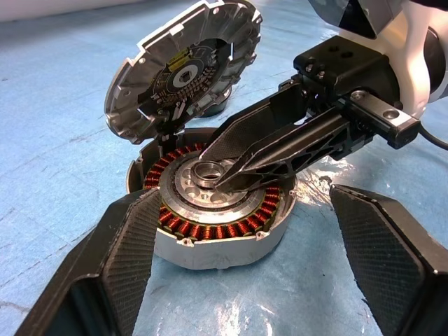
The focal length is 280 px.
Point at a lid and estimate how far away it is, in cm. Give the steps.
Position in the image: (185, 66)
Opposite edges: (107, 120), (261, 17)
Size in pixels = √((261 − 107)² + (120 − 17)²) = 185 px
Actual size ≈ 7.4 cm
Distance = focal length × actual size ÷ size in pixels = 280 × 7.4 ÷ 185 = 11.2 cm
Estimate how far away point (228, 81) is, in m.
0.143
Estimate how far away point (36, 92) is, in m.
0.248
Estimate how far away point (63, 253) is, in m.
0.134
